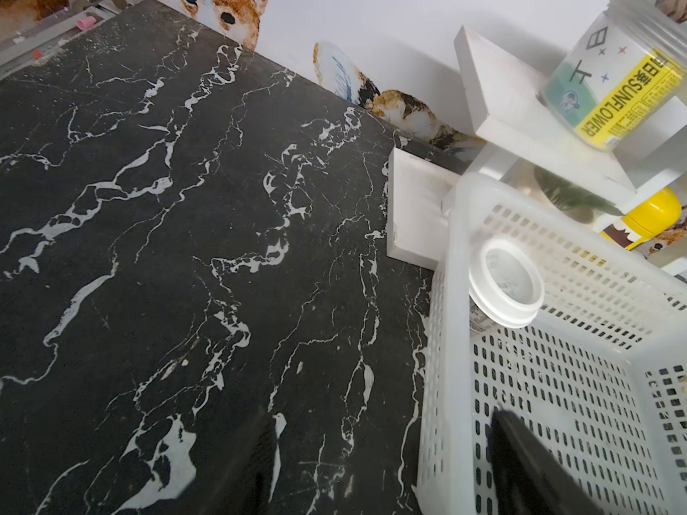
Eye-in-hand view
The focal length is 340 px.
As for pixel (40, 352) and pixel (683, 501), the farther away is pixel (683, 501).
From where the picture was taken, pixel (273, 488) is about 215 mm away.
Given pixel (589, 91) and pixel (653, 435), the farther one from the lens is pixel (653, 435).
